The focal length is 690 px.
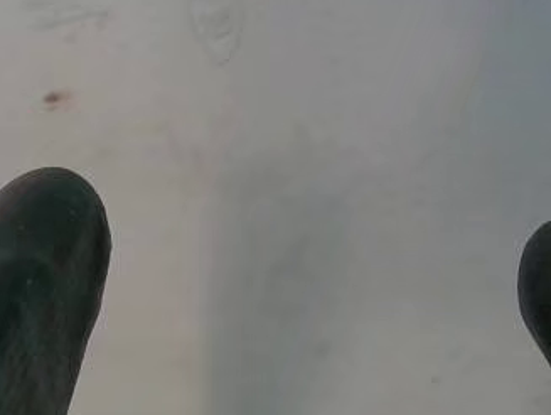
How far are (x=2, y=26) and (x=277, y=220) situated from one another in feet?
0.662

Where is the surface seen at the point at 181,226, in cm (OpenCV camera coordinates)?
(-6.4, 1.3, 46.4)

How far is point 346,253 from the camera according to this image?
466 mm

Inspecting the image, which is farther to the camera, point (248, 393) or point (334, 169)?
point (248, 393)

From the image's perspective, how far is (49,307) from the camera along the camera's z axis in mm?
77

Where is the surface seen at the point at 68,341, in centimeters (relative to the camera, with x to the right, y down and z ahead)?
(-2.5, 1.6, 8.4)

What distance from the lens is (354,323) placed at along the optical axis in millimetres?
511

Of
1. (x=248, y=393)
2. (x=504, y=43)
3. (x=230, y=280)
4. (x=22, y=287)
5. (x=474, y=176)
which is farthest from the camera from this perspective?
(x=248, y=393)

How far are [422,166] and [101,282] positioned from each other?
1.083 feet

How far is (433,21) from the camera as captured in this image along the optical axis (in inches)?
13.79

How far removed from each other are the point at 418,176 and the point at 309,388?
0.232 meters

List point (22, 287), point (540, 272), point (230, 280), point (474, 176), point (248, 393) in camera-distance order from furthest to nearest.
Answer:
point (248, 393)
point (230, 280)
point (474, 176)
point (540, 272)
point (22, 287)

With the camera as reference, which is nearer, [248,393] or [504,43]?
[504,43]

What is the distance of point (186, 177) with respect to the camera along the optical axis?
43.6 centimetres

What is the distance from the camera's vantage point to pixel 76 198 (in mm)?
96

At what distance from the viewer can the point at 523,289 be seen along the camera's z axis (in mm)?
105

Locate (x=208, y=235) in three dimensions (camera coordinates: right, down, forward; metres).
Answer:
(-0.046, 0.019, 0.467)

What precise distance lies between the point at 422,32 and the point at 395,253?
0.162 m

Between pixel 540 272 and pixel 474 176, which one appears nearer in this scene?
pixel 540 272

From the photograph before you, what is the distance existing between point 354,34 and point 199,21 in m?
0.083

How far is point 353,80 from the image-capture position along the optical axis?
37.8cm

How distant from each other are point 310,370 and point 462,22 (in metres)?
0.309

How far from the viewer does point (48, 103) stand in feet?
1.347
